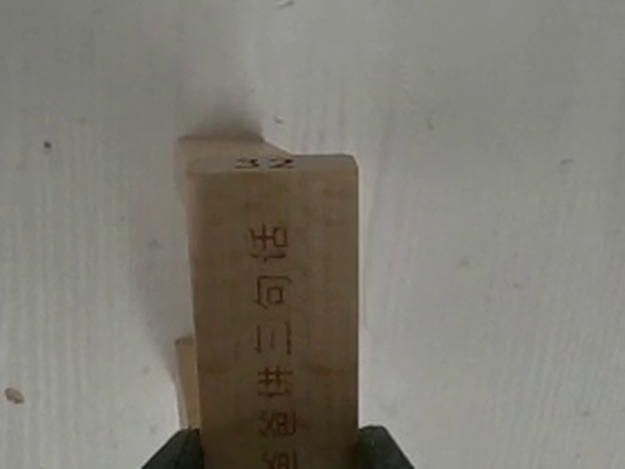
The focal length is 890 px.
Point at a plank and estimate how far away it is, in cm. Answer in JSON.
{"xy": [274, 375], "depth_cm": 13.7}
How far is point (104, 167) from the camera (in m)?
0.24
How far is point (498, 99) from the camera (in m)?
0.25
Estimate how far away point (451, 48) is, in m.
0.25
